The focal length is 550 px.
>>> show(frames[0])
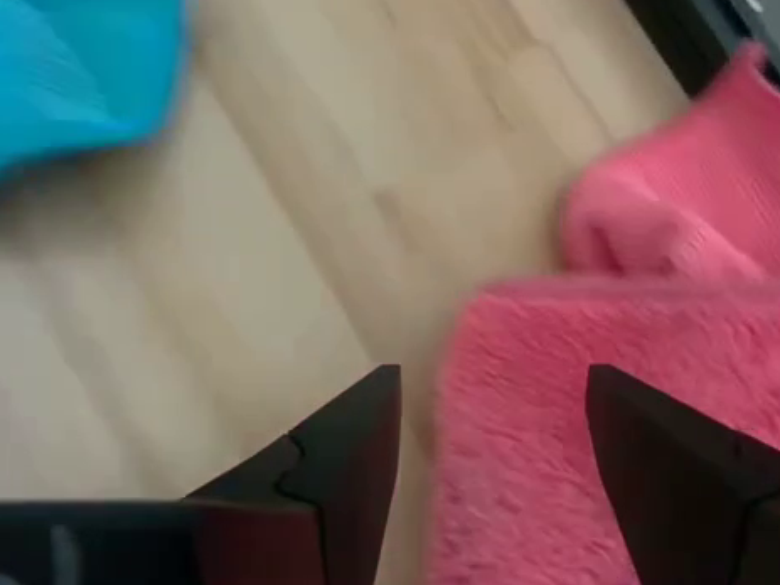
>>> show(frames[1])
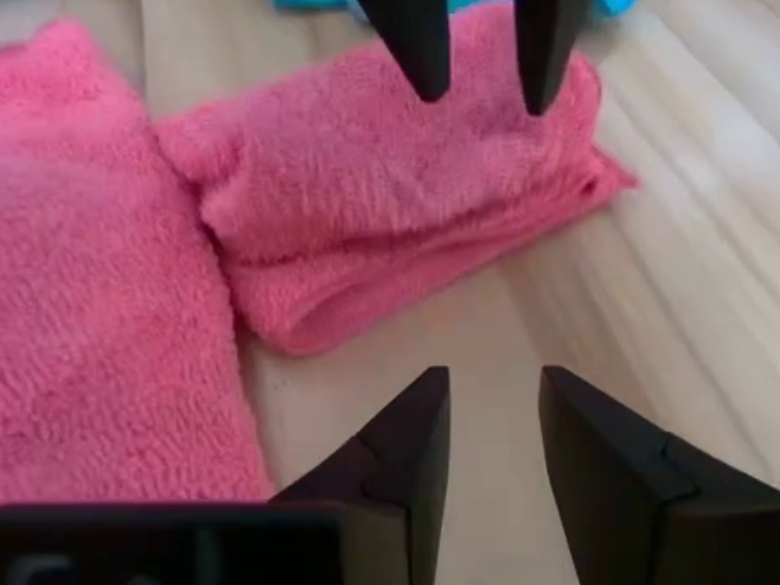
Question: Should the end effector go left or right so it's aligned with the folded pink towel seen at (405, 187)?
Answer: left

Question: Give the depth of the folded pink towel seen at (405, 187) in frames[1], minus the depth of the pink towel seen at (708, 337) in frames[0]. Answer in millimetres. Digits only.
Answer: 51

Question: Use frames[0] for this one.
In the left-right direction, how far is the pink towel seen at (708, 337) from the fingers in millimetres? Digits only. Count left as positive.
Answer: -48

